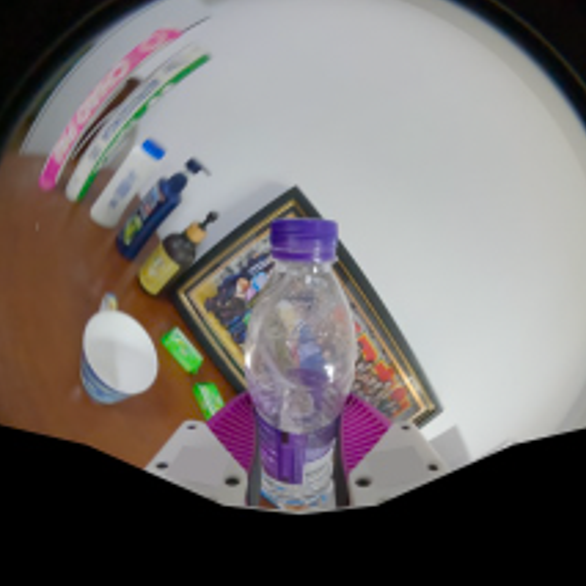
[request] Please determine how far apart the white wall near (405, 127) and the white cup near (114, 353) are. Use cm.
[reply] 69.6
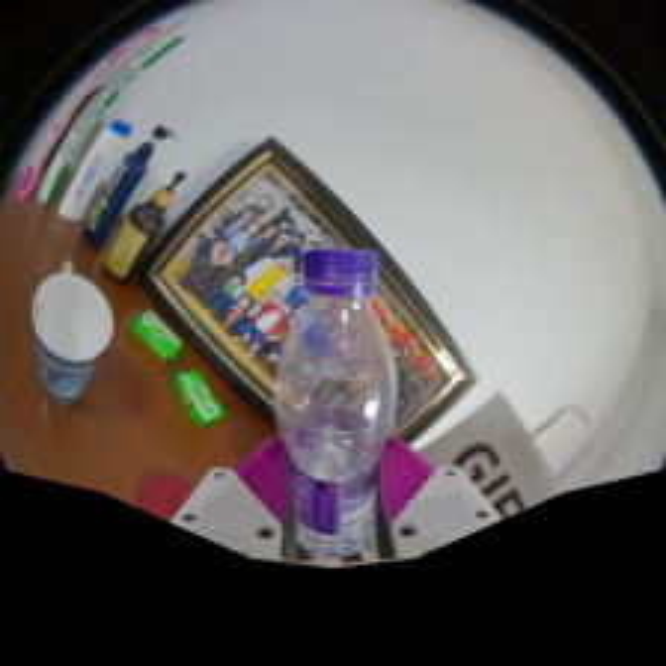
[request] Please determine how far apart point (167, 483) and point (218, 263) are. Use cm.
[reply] 33.4
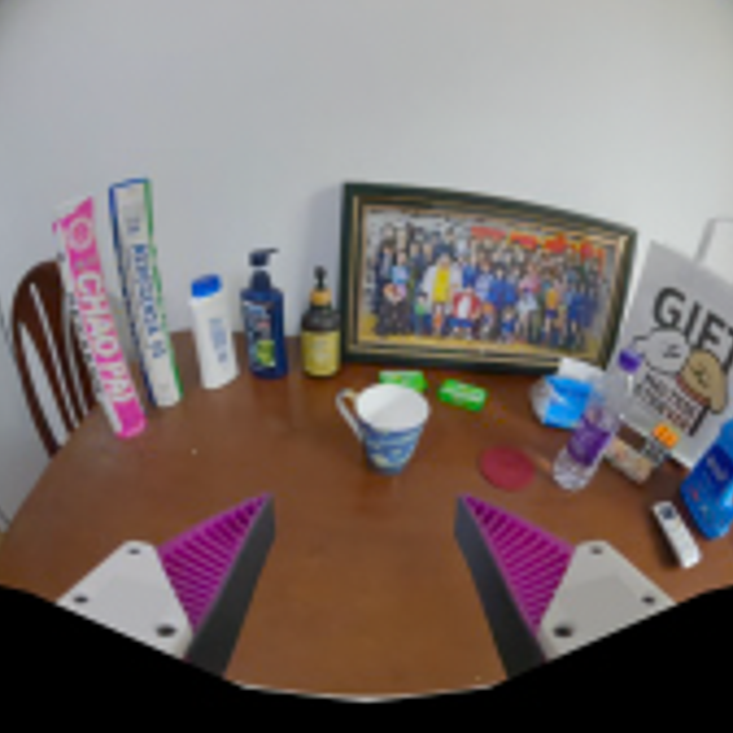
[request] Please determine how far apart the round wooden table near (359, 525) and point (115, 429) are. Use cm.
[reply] 42.6
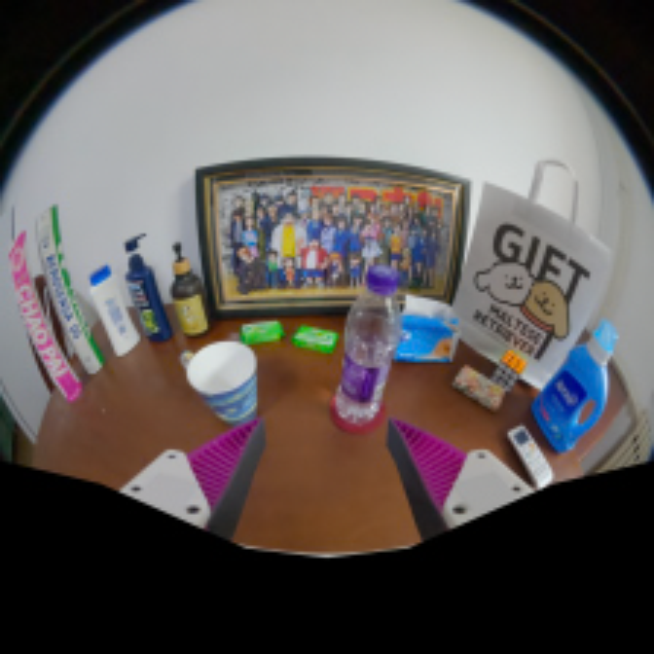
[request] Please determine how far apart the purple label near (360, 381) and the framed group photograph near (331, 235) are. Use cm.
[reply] 33.6
